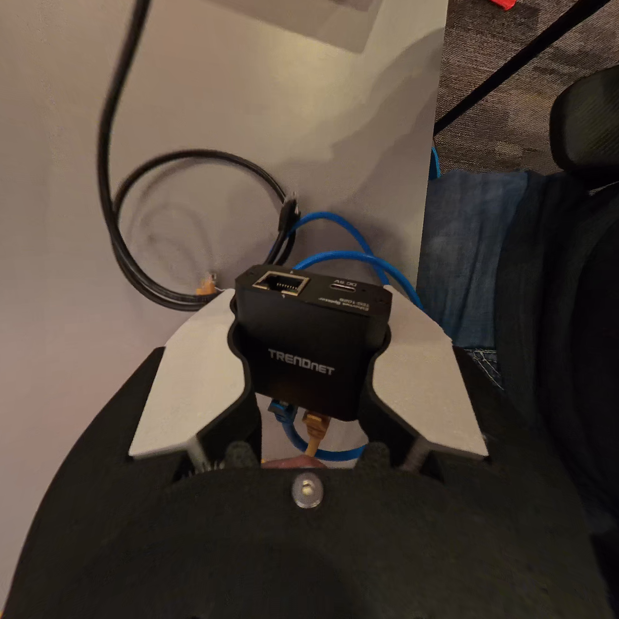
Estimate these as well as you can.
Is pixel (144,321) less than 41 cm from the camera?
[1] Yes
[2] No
[1] Yes
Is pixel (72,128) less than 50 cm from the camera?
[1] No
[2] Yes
[2] Yes
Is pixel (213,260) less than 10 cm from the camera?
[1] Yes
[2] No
[2] No
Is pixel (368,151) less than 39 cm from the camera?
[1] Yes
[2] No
[1] Yes
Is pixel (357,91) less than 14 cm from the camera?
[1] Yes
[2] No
[2] No
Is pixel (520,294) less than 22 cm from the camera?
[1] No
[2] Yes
[1] No
